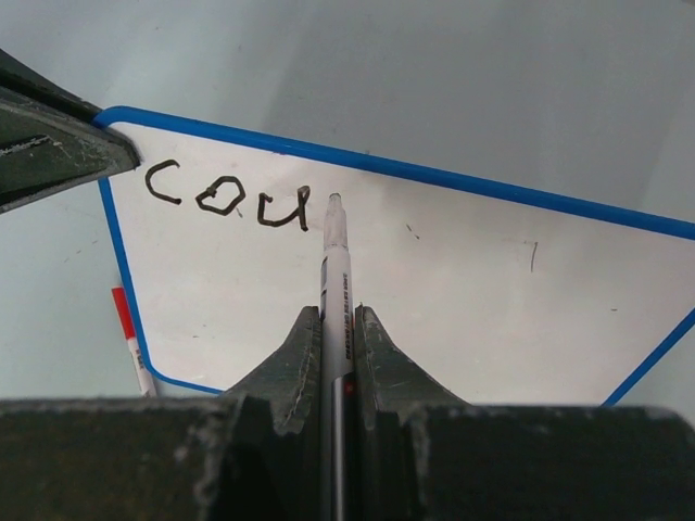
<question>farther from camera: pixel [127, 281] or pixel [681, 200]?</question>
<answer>Pixel [681, 200].</answer>
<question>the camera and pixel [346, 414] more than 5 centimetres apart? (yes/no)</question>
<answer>Yes.</answer>
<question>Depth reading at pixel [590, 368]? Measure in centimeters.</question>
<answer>About 26.4 centimetres.</answer>
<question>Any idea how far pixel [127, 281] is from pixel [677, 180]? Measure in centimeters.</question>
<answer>About 42.4 centimetres.</answer>
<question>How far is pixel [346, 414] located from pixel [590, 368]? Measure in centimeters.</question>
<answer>About 21.7 centimetres.</answer>
